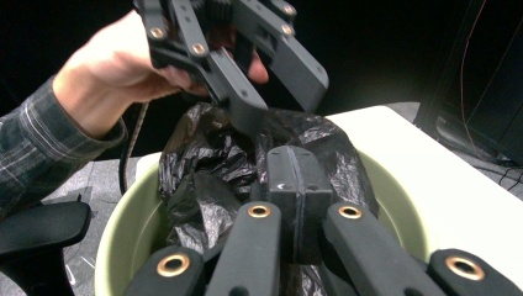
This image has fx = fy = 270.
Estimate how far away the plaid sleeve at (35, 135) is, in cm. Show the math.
Physical span ~ 8.0 cm
Opposite edges: (16, 109), (66, 178)
Span in the image = sqrt((66 - 16)**2 + (178 - 109)**2) = 85 px
Depth = focal length * physical span / span in the image = 270 * 8.0 / 85 = 25.4 cm
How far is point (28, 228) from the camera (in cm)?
43.0
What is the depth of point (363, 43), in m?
1.294
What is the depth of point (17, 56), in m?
0.972
